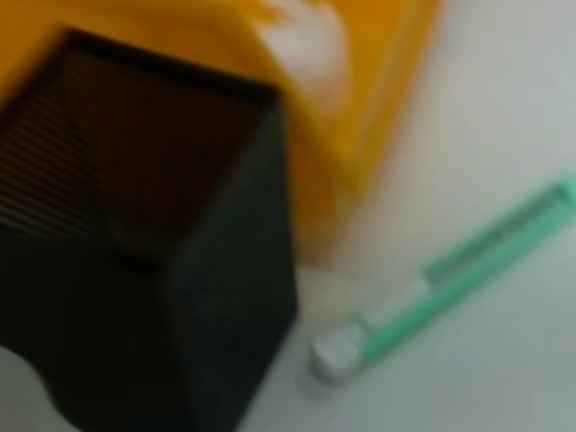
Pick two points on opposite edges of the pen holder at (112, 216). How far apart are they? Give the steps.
Physical size ≈ 10.7 cm
Edge pixels: (44, 381), (206, 69)
Size in pixels = √((206 - 44)² + (381 - 69)²) = 352 px
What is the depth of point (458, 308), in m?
0.40
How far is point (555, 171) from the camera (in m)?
0.44
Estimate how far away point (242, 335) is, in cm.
34.1
